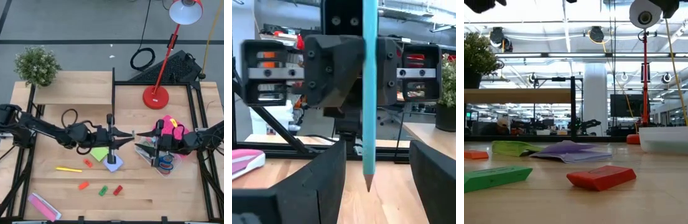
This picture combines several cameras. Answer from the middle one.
Q: Please tell me how far I should go up or down in the gripper's frame to center on the teal pencil at [370, 93]. Roughly is fine. Say it as you would aloud.
A: Three centimetres up
Q: What is the forward (approach-axis) distance from the jaw tips to the teal pencil at [370, 93]? Roughly is fine. Say it as you would aloud.
A: One centimetre
